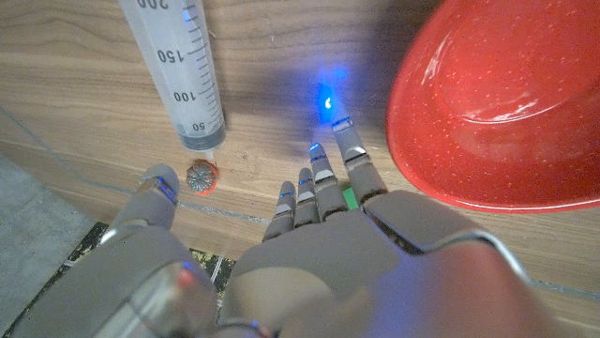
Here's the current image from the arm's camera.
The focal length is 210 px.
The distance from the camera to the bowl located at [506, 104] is 0.15 m.
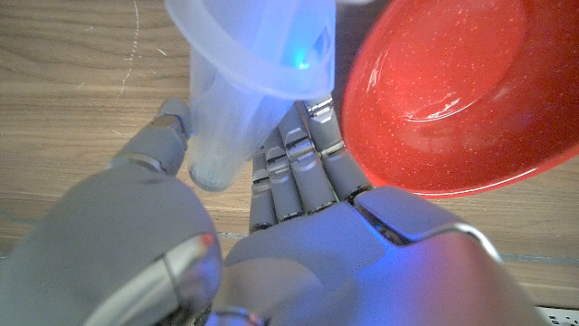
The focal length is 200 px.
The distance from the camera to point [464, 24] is 0.13 m.
